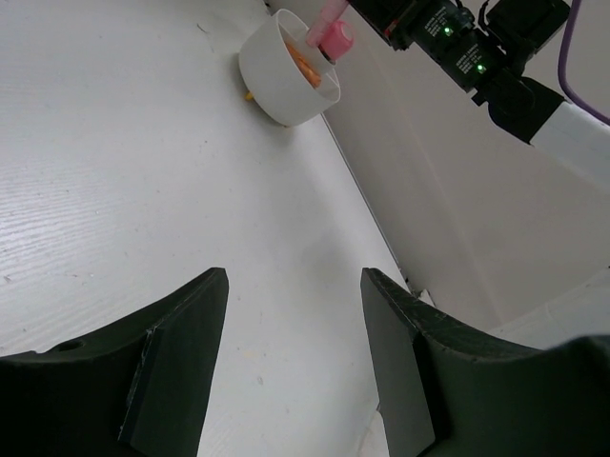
### Camera distance of pixel <87, 62>?
about 0.339 metres

### Which is further off, pixel <203, 29> or pixel <501, 106>?
pixel <203, 29>

### Does the divided white cup @ <269, 78> fall at a range of less than 1.1 metres from the camera?
yes

### Pixel <172, 228> is less than 0.7 metres from camera, true?
yes

### Length of the straight line joining pixel <383, 301> and pixel <543, 82>?
about 0.691 metres

### Work out how far pixel <501, 106> is from the divided white cup @ <269, 78>.
about 0.292 metres

